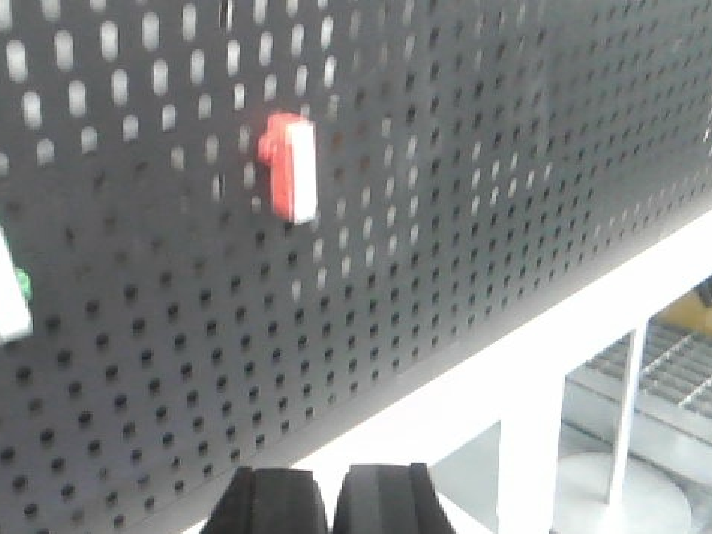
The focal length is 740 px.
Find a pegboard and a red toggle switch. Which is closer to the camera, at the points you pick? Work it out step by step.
Pegboard: at (511, 146), depth ≈ 42.4 cm
Red toggle switch: at (288, 146), depth ≈ 30.4 cm
Compare the depths: 30.4 < 42.4
Closer: red toggle switch
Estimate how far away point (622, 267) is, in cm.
56.7
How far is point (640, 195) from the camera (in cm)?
54.3
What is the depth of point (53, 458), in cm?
31.3
